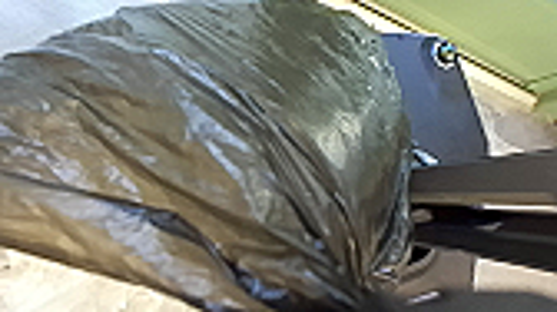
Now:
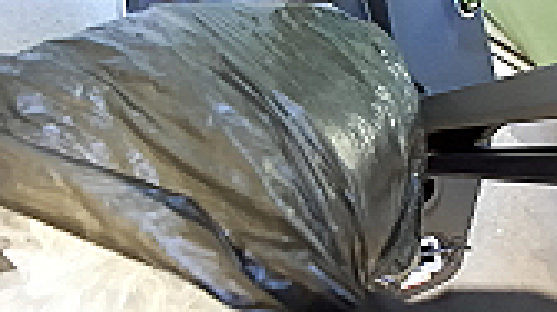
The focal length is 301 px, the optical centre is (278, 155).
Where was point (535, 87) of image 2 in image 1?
[519, 178]
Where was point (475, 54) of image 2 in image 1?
[460, 104]
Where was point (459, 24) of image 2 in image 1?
[439, 75]
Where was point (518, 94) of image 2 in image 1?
[504, 182]
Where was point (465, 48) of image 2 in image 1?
[448, 98]
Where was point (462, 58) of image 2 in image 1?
[446, 107]
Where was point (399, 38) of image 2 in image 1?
hidden
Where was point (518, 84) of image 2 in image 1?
[502, 172]
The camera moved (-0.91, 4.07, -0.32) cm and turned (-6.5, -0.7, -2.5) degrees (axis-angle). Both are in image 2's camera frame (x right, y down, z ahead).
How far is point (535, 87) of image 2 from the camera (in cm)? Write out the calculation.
Same point in image 1: (519, 178)
Lens distortion: small
Corrected for the turn = (519, 178) rotated by (6.5, 0.7, 2.5) degrees = (524, 155)
Disparity in y = 155 - 87 = 68 px
Pixels from centre = 155 - 155 = 0 px
Depth = (focal length * move down - pixels from centre * move ahead) / disparity = (301 * 4.07 - 0 * (-0.32)) / 68 = (1225.07 - 0) / 68 = 1225.07 / 68 = 18.0 cm
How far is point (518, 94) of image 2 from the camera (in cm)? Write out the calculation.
Same point in image 1: (504, 182)
Lens distortion: small
Corrected for the turn = (504, 182) rotated by (6.5, 0.7, 2.5) degrees = (508, 158)
Disparity in y = 158 - 94 = 64 px
Pixels from centre = 158 - 155 = 3 px
Depth = (focal length * move down - pixels from centre * move ahead) / disparity = (301 * 4.07 - 3 * (-0.32)) / 64 = (1225.07 - (-0.96)) / 64 = 1226.03 / 64 = 19.2 cm
